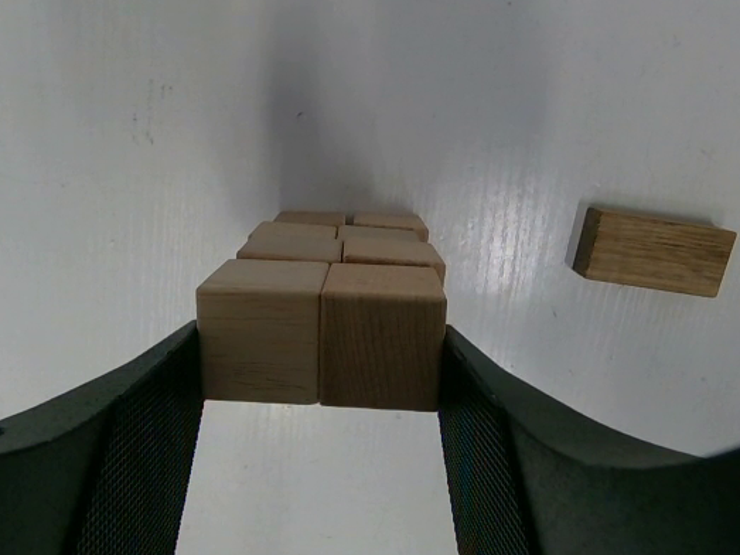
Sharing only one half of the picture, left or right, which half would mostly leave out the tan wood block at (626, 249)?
Left.

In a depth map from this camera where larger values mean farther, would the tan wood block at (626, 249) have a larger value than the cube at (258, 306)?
Yes.

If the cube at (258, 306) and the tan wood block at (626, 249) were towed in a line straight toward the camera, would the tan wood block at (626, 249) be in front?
No.

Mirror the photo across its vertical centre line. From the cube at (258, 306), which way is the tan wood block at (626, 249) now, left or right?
Left.

